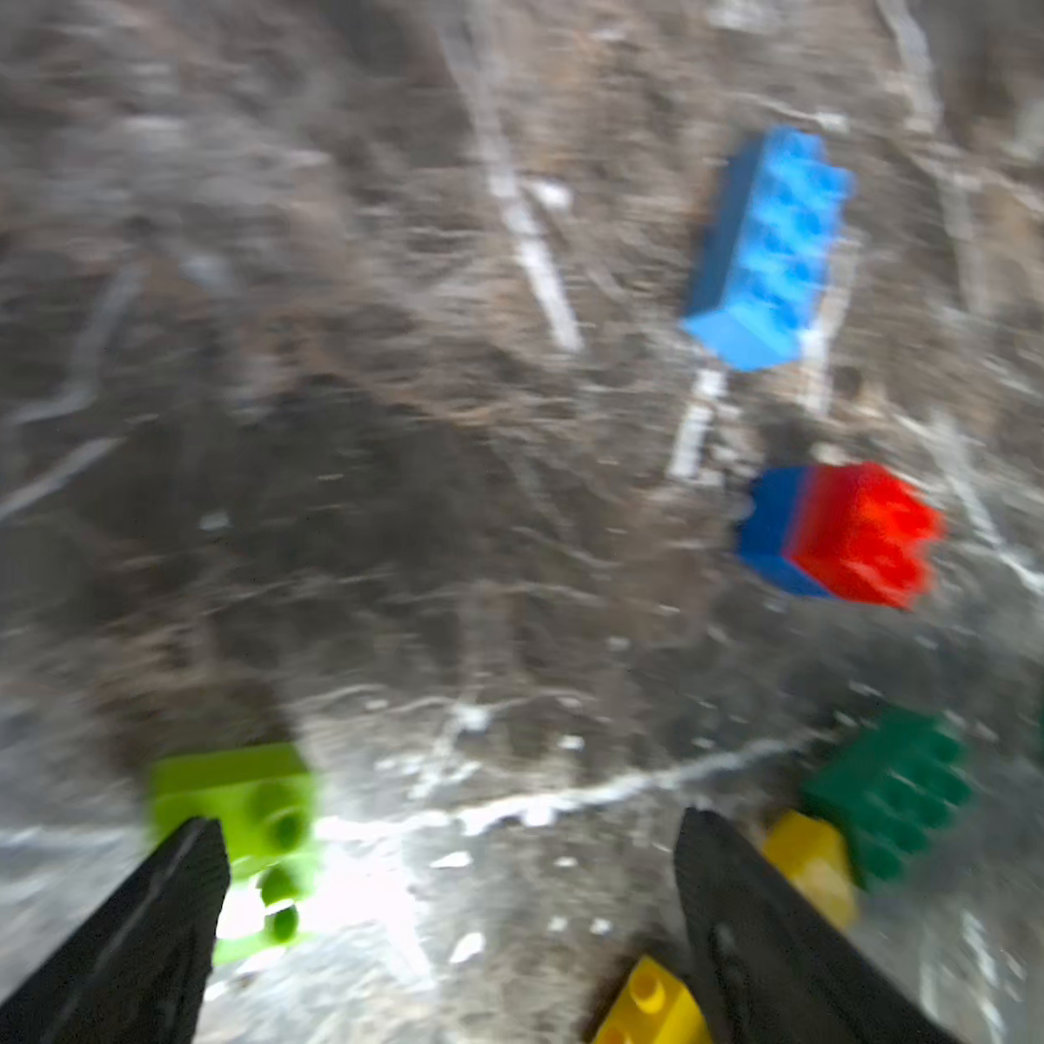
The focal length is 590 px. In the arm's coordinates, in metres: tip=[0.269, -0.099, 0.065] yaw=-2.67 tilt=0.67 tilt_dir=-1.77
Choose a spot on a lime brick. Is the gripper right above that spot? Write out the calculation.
Lime brick: at (237, 796)
Where the gripper would land: (346, 737)
Offset right in the picture ≈ -0.027 m
Offset up in the picture ≈ -0.001 m
Picture right, in the arm's axes = (cos(yaw), sin(yaw)) = (cos(-2.67), sin(-2.67)) = (-0.891, -0.454)
Picture up, in the arm's axes = (-sin(yaw), cos(yaw)) = (0.454, -0.891)
Move = offset right × picture right + offset up × picture up = -0.027 × (-0.891, -0.454) + (-0.001) × (0.454, -0.891) = (0.024, 0.013) m
Target = tip + move = (0.269, -0.099) + (0.024, 0.013) = (0.293, -0.086) m
Distance to move = √(0.024² + 0.013²) = 0.027 m
Lined up (within 0.02 m)? 0.027 ≥ 0.02, so no
